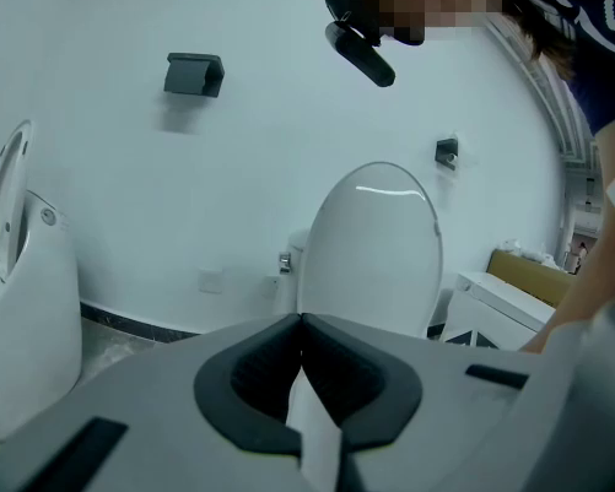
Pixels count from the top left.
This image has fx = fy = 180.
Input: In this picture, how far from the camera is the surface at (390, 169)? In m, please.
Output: 0.394
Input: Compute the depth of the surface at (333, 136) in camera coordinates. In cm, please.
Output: 62.3
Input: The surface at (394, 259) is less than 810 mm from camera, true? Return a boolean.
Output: True
